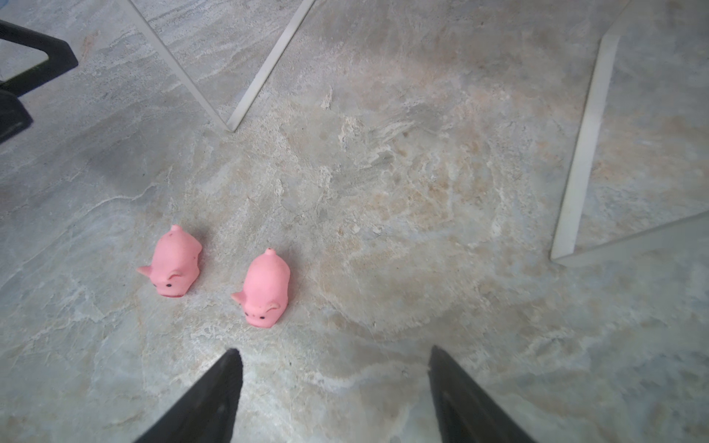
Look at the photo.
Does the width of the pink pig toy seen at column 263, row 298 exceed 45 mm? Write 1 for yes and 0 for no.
0

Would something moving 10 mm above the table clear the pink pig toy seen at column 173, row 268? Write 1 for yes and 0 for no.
0

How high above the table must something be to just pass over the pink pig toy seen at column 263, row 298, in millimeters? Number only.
26

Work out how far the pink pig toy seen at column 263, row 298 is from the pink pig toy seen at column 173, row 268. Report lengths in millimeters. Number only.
72

